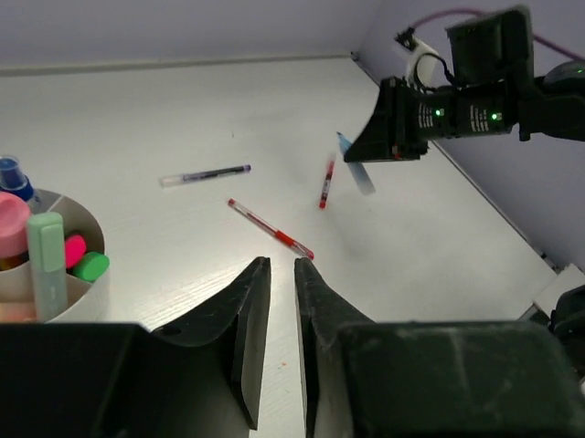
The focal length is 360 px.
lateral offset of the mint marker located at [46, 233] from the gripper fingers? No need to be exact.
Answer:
7 inches left
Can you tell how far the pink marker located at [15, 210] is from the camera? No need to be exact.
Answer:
10 inches
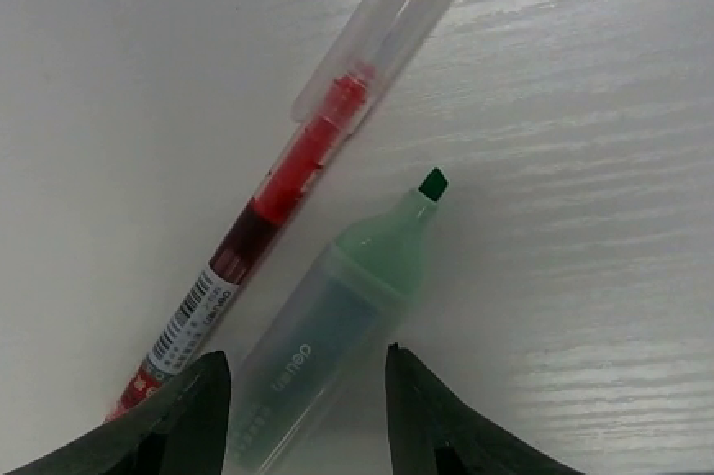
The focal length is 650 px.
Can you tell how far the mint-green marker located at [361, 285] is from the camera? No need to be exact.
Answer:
6 inches
